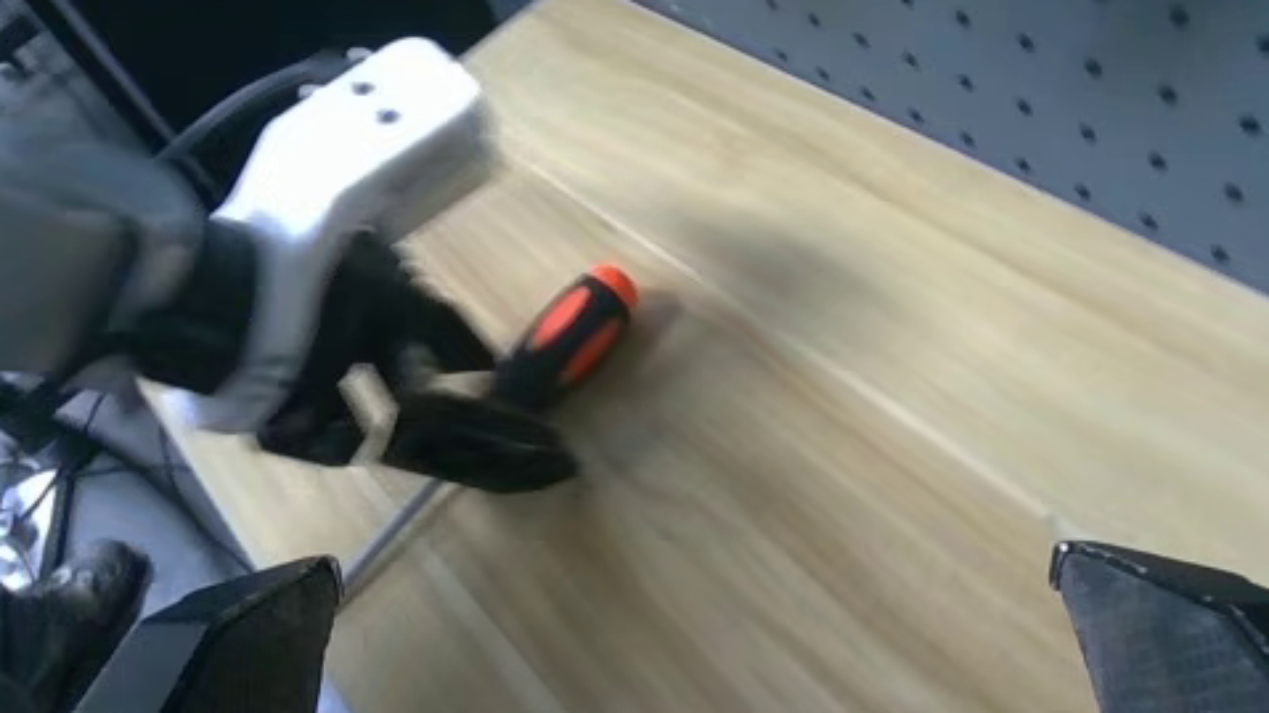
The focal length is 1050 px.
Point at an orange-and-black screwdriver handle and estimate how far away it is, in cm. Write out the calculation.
Pixel: (578, 327)
Opposite edges: (539, 313), (594, 367)
Apparent span = √((594 − 539)² + (367 − 313)²) = 77 px
Physical span ≈ 2.7 cm
Depth = focal length × physical span / apparent span = 1050 × 2.7 / 77 = 36.8 cm
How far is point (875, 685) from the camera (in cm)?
28.8
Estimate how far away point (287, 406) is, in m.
0.29
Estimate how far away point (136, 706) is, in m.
0.07
